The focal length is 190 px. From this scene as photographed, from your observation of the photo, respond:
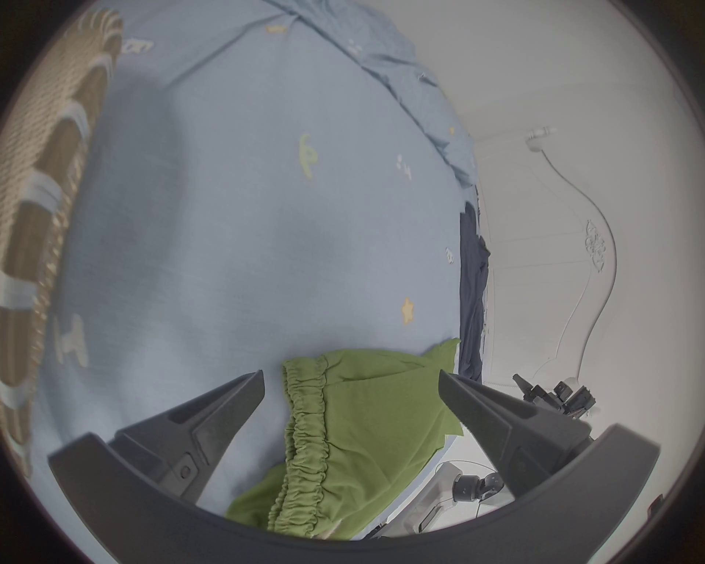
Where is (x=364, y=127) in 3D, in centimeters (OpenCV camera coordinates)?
(1.7, -22.0, 22.4)

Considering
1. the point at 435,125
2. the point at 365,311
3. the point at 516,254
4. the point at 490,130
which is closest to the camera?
the point at 365,311

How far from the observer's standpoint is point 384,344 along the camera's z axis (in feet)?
0.720

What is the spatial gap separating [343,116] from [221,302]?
0.831 feet

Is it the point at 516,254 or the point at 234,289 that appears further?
the point at 516,254

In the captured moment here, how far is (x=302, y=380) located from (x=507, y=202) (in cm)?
114.2

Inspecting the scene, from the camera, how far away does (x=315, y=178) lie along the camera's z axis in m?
0.164

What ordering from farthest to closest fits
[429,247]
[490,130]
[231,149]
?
[490,130] > [429,247] > [231,149]

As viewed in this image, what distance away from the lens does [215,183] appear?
103 millimetres

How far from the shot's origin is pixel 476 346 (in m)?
0.486

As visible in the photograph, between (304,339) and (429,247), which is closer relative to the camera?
(304,339)

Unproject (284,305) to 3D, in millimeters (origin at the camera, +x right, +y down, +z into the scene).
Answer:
(-51, 17, 136)

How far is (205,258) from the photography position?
10.0 centimetres

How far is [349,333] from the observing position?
0.593 feet

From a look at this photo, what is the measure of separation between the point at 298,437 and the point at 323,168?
230 millimetres

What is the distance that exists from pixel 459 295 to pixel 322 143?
452mm

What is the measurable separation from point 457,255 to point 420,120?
0.367 metres

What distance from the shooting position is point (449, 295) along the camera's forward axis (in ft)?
1.303

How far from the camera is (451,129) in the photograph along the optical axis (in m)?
0.437

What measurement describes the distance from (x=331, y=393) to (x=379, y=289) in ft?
0.404

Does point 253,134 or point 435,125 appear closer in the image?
point 253,134

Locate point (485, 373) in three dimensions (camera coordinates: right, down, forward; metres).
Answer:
(0.618, 0.422, 0.720)

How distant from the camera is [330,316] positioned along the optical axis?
166mm
